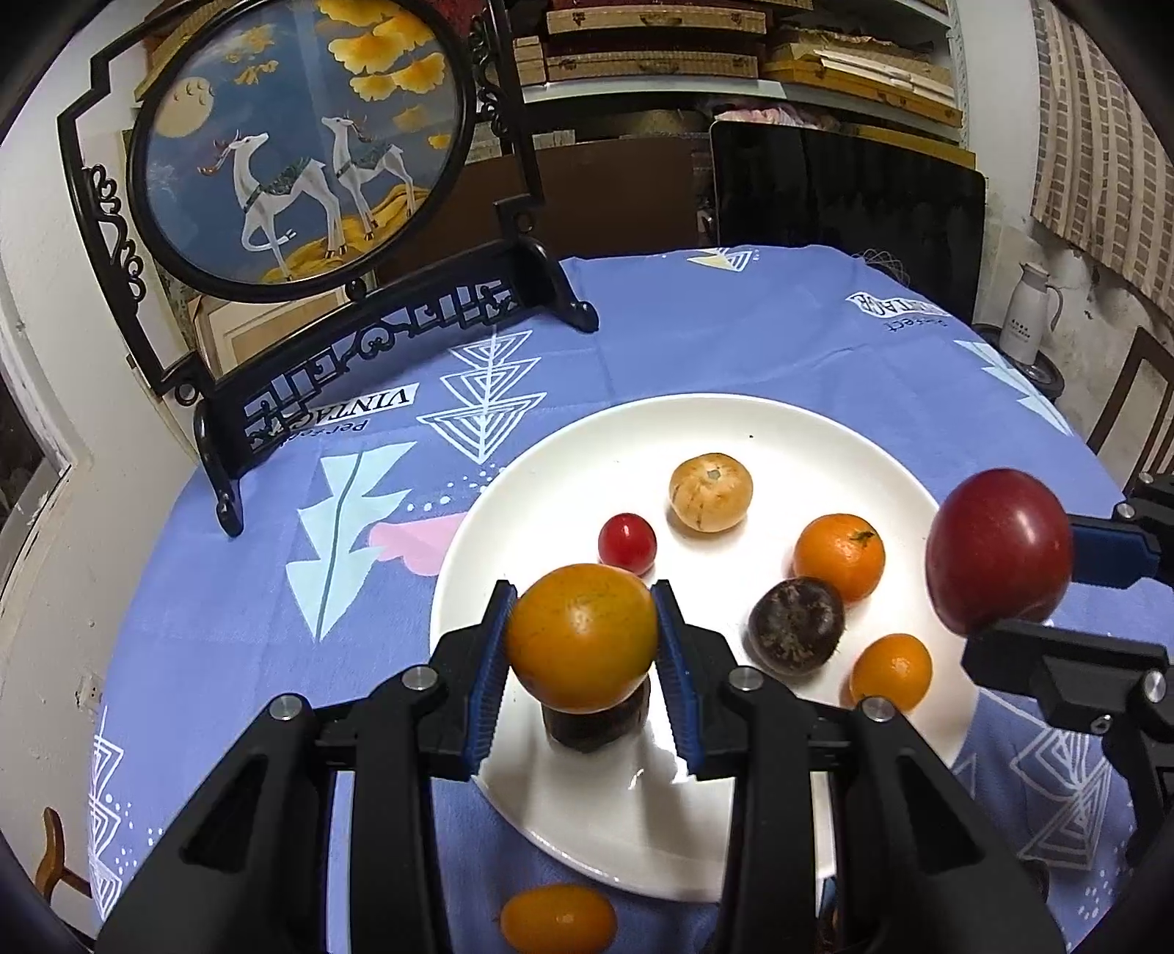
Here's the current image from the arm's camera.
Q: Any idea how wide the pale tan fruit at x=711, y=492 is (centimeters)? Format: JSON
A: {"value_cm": 4.2}
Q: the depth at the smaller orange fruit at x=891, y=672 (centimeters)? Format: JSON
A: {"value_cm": 13.1}
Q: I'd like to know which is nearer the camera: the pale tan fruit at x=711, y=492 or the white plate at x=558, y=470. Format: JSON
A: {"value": "pale tan fruit"}
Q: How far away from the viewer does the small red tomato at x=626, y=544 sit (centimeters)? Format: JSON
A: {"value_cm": 20.0}
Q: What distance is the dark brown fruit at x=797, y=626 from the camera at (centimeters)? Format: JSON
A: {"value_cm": 15.7}
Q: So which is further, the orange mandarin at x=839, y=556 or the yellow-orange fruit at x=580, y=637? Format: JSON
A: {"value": "orange mandarin"}
